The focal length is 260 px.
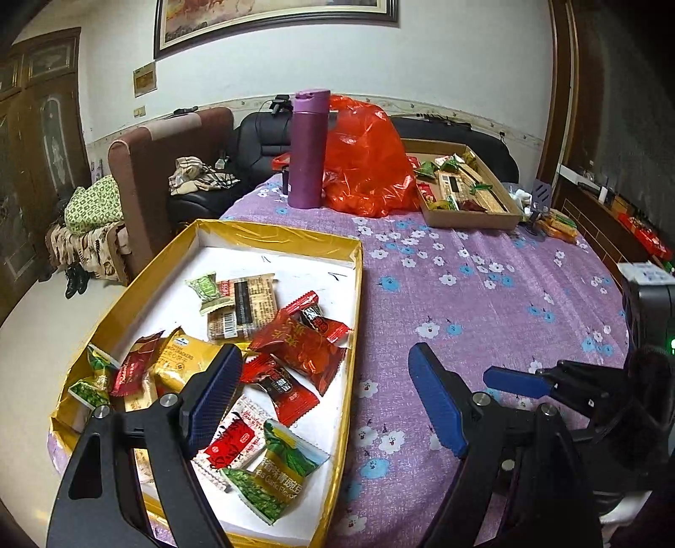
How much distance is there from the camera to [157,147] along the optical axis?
982mm

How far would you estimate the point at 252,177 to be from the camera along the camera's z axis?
1.471 m

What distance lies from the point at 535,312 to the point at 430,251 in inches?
7.43

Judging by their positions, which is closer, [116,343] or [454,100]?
[116,343]

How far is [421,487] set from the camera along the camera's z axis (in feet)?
0.437

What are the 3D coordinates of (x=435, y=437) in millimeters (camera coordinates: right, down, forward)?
(89, 129, 166)

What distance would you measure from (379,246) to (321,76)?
5.287 ft

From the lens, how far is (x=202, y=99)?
151.0 centimetres

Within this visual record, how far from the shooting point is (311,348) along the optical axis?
0.201 metres

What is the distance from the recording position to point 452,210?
392mm

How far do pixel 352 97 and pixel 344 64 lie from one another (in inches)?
9.90

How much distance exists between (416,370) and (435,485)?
0.123 metres

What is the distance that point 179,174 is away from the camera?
1.133m

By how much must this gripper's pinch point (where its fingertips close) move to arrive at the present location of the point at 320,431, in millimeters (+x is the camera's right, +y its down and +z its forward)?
(-3, 83, 42)

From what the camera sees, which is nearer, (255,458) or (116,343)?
(255,458)

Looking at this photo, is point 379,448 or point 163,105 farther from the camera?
point 163,105

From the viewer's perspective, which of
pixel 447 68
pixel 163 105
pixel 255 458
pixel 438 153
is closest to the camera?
pixel 255 458

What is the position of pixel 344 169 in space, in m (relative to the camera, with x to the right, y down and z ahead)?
(0.036, -0.195, 0.447)

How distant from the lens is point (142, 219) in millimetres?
1046

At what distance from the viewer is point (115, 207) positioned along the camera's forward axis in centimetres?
119.6

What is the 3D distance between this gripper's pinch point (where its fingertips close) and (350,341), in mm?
78

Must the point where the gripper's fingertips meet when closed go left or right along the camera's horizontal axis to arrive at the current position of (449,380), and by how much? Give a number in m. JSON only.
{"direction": "right", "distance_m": 0.047}

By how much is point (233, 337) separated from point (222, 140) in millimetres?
1729

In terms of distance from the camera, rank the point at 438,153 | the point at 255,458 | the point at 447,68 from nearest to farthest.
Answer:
1. the point at 255,458
2. the point at 438,153
3. the point at 447,68

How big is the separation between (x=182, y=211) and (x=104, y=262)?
0.737m

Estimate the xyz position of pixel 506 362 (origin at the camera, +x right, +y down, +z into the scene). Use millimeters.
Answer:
(195, 92, 218)

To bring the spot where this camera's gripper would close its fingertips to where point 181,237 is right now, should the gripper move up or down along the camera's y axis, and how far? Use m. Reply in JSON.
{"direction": "up", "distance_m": 0.084}
